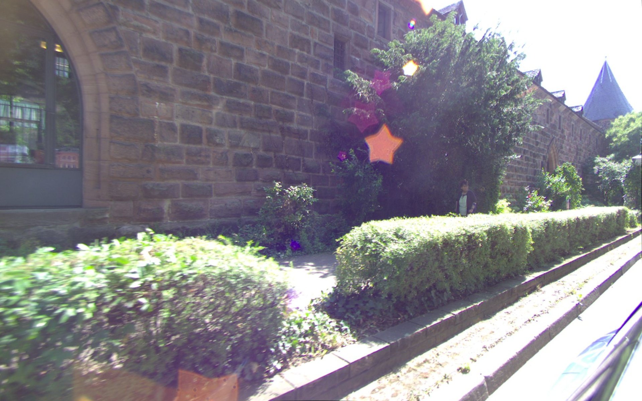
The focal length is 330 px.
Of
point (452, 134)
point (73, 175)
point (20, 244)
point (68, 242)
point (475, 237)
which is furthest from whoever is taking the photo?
point (452, 134)

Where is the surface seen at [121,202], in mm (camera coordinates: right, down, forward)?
(-3925, 105, 6664)

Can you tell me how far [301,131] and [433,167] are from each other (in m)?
4.77

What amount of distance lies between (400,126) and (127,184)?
719cm

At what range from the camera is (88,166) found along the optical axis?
648 cm

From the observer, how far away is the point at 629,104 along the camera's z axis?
46.1 metres

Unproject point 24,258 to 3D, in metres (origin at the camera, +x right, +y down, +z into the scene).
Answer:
(-4.46, 0.91, 5.07)

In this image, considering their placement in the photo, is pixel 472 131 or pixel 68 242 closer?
pixel 68 242

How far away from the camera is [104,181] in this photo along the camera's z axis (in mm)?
6506

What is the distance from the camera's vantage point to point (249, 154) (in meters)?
8.53

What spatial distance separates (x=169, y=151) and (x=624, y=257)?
10.4 meters

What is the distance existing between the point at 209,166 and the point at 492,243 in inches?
240

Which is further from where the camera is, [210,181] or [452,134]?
[452,134]

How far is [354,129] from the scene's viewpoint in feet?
36.5

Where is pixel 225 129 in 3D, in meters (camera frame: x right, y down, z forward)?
(-2.23, -1.58, 8.15)

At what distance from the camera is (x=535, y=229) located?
555 cm

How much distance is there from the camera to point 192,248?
735cm

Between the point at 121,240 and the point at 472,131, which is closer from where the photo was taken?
the point at 121,240

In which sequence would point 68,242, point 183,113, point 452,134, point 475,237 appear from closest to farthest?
point 475,237, point 68,242, point 183,113, point 452,134

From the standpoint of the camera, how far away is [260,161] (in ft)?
28.7

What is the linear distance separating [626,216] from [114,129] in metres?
15.2

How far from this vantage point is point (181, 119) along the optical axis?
24.3 ft

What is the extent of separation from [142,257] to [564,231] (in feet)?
26.6
